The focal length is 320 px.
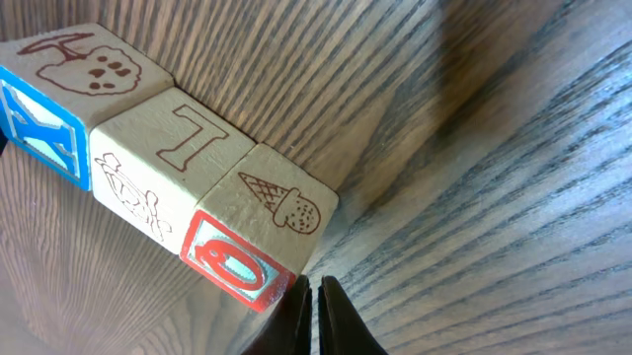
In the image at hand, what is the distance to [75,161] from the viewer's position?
8.3cm

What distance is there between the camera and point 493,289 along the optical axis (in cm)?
9.4

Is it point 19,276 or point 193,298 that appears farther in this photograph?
point 19,276

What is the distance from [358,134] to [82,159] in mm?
71

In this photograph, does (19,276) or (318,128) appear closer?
(318,128)

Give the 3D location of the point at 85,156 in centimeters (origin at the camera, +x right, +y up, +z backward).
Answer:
(-5.8, 0.5, -8.0)

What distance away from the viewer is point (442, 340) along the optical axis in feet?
0.38

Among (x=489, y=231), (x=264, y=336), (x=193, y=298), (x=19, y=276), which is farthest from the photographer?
(x=19, y=276)

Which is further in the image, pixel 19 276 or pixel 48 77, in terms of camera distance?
pixel 19 276

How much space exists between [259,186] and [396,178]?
0.121ft

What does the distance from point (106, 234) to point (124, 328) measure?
6.18 inches

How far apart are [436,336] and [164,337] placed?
0.23 metres

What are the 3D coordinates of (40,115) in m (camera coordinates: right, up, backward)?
(-0.067, 0.015, -0.078)

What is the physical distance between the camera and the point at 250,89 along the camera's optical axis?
0.09m

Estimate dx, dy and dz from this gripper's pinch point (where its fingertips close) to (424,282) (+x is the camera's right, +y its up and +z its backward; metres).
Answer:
(0.036, 0.000, -0.009)

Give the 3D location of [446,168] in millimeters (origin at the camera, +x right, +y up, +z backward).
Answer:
(33, 2, -78)

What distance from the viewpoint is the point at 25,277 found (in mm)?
331

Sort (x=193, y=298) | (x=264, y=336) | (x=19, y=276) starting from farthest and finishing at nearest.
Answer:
(x=19, y=276) → (x=193, y=298) → (x=264, y=336)

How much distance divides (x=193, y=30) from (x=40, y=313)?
50.4cm

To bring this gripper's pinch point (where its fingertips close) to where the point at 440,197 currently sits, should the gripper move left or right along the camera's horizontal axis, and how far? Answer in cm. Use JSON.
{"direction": "right", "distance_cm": 3.4}

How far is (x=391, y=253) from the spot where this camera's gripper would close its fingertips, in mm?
28

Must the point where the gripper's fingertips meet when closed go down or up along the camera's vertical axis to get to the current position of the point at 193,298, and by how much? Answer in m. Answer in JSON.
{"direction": "down", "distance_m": 0.037}

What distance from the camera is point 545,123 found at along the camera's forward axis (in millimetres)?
64

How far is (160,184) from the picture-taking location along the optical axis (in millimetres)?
77

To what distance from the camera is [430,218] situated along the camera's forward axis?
0.09 meters

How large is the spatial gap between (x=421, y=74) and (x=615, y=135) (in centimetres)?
3.8

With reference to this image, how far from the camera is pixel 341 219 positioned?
0.10m
